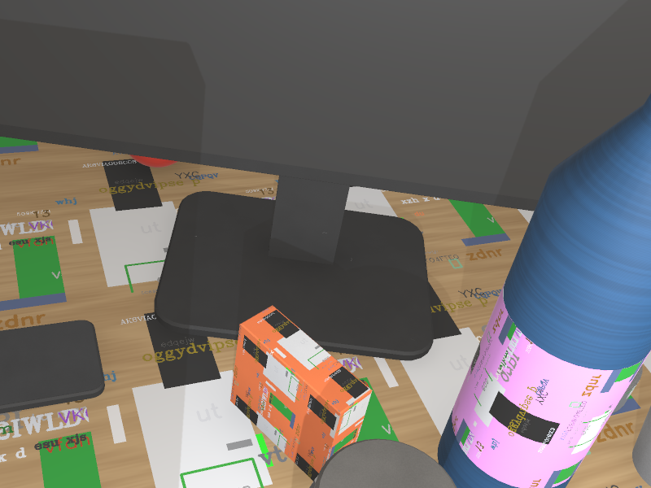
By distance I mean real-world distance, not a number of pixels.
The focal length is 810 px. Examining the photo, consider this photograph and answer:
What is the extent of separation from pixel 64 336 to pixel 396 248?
0.946ft

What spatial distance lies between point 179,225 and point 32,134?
147 mm

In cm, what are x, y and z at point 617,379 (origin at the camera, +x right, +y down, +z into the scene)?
(15.9, 7.4, 44.1)

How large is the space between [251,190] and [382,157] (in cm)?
19.5

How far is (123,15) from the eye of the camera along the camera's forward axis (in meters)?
0.530

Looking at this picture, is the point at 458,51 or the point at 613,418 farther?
the point at 613,418

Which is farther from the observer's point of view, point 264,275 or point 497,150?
point 264,275

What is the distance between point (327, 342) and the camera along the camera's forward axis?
61.4cm

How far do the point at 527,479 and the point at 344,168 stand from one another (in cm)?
25.3

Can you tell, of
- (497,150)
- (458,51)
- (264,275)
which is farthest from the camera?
(264,275)

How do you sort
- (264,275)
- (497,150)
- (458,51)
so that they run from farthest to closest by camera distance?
(264,275) > (497,150) > (458,51)

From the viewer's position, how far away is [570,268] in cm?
40.3

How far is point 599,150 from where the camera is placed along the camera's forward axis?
394 millimetres

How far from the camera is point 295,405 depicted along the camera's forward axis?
509 mm

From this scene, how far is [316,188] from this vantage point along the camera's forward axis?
63.0 centimetres

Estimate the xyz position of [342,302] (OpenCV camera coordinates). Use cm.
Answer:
(1.4, 4.7, 64.9)

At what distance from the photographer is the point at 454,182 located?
0.611 m

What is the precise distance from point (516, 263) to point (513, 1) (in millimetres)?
180

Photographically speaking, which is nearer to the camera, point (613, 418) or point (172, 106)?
point (172, 106)

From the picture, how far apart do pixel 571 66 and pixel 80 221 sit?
41.3 cm

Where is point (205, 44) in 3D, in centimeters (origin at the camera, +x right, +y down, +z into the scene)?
(-8.0, -13.4, 54.2)

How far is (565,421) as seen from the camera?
0.461 metres

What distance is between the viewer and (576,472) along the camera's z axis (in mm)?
570
